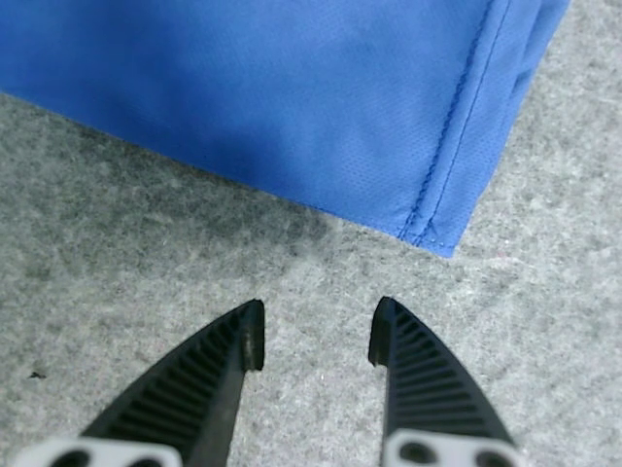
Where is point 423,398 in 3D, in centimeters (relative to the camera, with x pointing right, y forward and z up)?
(2.4, 9.1, -3.5)

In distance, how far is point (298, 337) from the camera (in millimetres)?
157

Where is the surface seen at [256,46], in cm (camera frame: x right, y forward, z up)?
(-1.6, 14.6, 6.0)

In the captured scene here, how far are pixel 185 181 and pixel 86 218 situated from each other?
3.6 cm

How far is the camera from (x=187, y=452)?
7.4cm

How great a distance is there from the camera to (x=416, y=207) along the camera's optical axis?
146mm

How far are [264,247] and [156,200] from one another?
0.04m

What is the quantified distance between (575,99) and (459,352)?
9.9 cm

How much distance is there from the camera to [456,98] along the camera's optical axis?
0.15 metres

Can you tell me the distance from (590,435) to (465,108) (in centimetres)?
12.8

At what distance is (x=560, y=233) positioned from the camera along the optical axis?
159 mm

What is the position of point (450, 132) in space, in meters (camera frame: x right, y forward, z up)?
(0.048, 0.145, 0.031)

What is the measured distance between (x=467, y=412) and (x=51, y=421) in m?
0.14

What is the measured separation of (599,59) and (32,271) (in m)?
0.21

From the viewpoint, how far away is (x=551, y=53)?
0.515 feet

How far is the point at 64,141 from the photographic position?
153 millimetres

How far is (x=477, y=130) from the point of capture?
0.14m

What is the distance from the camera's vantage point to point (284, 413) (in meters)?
0.16
